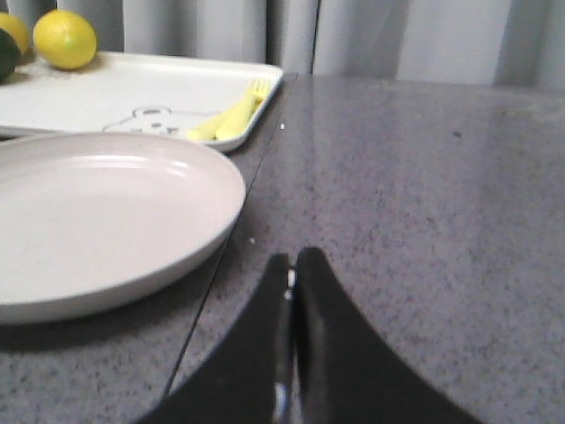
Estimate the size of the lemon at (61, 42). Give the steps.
Physical size ≈ 6.4 cm
Opposite edges: (45, 59), (85, 19)
Size in the image = √((85 − 45)² + (59 − 19)²) = 57 px
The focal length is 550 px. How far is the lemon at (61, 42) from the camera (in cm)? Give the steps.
Distance from the camera = focal length × physical size ÷ size in the image = 550 × 6.4 ÷ 57 = 61.8 cm
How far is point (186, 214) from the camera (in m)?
0.341
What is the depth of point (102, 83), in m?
0.614
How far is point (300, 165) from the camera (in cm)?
43.2
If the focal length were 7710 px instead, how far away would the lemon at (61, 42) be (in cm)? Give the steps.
Distance from the camera = focal length × physical size ÷ size in the image = 7710 × 6.4 ÷ 57 = 865.7 cm
